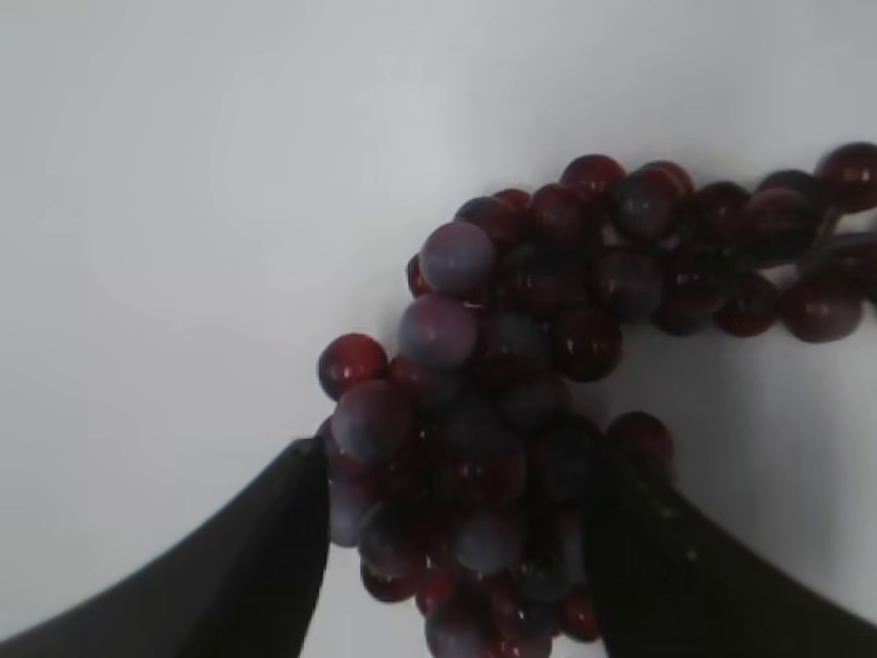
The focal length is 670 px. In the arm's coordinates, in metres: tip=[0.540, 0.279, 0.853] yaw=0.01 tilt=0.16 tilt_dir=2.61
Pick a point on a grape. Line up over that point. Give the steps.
Grape: pixel (521, 413)
Where the gripper would land: (474, 405)
Offset right in the image ≈ 0.011 m
Offset up in the image ≈ 0.001 m
Image right, in the arm's axes = (cos(yaw), sin(yaw)) = (cos(0.01), sin(0.01)) = (1.000, 0.010)
Image up, in the arm's axes = (-sin(yaw), cos(yaw)) = (-0.010, 1.000)
Move = offset right · image right + offset up · image up = 0.011 · (1.000, 0.010) + 0.001 · (-0.010, 1.000) = (0.011, 0.001) m
Target = tip + move = (0.540, 0.279) + (0.011, 0.001) = (0.551, 0.280) m
Distance to move = √(0.011² + 0.001²) = 0.011 m
Already lined up (within 0.02 m)? 0.011 < 0.02, so yes
